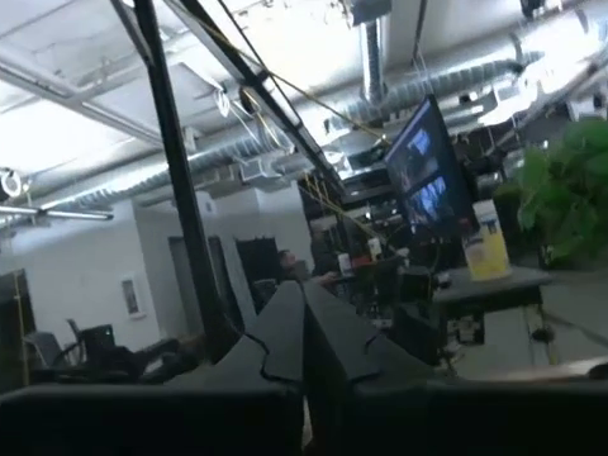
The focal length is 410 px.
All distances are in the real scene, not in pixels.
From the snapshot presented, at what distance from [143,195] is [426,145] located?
4846 mm

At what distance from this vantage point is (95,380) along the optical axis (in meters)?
0.772

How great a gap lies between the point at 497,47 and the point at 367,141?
5.469 feet

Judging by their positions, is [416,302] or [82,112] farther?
[82,112]

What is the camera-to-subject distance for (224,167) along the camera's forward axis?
542.4 cm

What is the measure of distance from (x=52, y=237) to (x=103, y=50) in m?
2.849

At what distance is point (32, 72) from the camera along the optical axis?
9.613ft

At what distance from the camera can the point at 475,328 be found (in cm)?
62.1

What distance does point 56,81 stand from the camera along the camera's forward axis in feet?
10.304

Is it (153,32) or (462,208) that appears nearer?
(153,32)

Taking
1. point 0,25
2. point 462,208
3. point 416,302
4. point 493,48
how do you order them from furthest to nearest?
point 493,48
point 0,25
point 462,208
point 416,302

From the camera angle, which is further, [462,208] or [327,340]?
[462,208]

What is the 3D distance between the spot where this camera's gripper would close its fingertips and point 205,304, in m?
0.744

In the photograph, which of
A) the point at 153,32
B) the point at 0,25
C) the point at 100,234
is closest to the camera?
the point at 153,32

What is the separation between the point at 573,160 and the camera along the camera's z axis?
501 millimetres

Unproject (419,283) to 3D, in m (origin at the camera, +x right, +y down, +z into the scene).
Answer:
(0.174, 0.084, 0.645)

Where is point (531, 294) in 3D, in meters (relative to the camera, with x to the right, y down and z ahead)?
(0.562, 0.166, 1.075)

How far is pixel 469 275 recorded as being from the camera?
1308mm

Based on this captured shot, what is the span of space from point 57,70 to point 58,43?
1.086ft

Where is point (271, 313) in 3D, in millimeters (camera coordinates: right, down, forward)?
(-7, 17, 83)

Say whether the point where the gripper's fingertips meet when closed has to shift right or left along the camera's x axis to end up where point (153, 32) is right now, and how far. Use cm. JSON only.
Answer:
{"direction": "left", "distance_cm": 32.8}

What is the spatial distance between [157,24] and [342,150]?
447.5cm

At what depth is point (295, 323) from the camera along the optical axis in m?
0.079

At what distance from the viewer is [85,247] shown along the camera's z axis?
16.438 feet

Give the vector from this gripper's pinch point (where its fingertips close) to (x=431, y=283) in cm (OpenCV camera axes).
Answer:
(19.3, 6.5, 53.8)

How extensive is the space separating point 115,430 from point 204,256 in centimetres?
81.1

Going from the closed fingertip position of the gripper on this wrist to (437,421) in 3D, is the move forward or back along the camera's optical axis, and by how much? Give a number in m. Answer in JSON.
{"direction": "back", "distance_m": 0.067}
